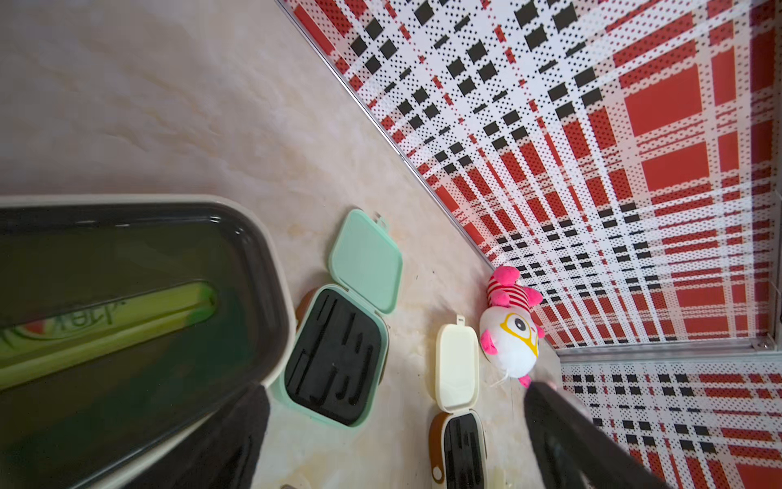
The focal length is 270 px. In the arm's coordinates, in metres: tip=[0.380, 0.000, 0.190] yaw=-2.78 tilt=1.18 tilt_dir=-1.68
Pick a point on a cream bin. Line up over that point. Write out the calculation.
Cream bin: at (285, 305)
Going straight down, the gripper lands at: (218, 399)
Gap right in the image ≈ 0.002 m
Gap up in the image ≈ 0.051 m
Image right, in the arm's axes = (cos(yaw), sin(yaw)) = (cos(-2.78), sin(-2.78)) = (-0.935, -0.354)
Image up, in the arm's axes = (-sin(yaw), cos(yaw)) = (0.354, -0.935)
Move = gap right · image right + gap up · image up = 0.002 · (-0.935, -0.354) + 0.051 · (0.354, -0.935) = (0.016, -0.048) m
Target = tip + move = (0.380, 0.000) + (0.016, -0.048) = (0.396, -0.048) m
Length of the move = √(0.016² + (-0.048)²) = 0.051 m
Lined up to begin with (within 0.02 m)? 0.051 ≥ 0.02, so no
